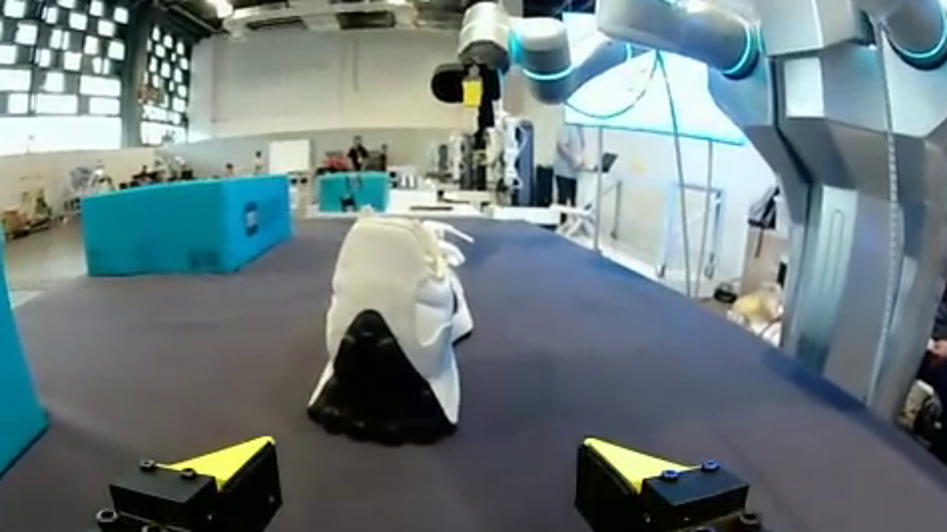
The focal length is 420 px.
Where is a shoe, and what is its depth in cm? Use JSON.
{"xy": [389, 321], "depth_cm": 21.5}
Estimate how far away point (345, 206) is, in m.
1.74
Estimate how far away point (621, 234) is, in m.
4.33
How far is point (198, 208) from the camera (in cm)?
54.3
